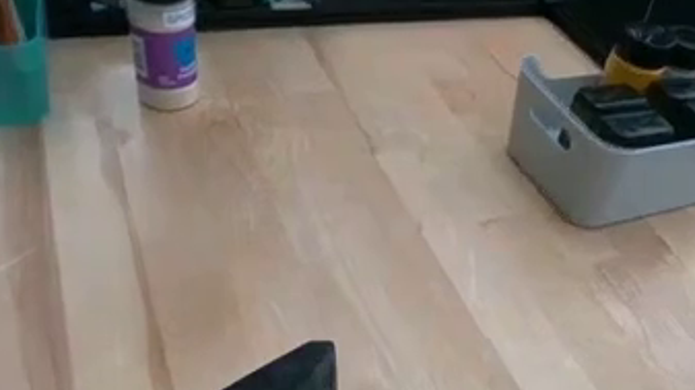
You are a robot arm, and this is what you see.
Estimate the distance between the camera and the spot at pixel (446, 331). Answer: Approx. 42.1 centimeters.
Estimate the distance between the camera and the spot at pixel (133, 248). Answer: Approx. 45.9 centimeters.
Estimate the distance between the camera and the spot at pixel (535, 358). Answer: Approx. 40.9 centimeters.
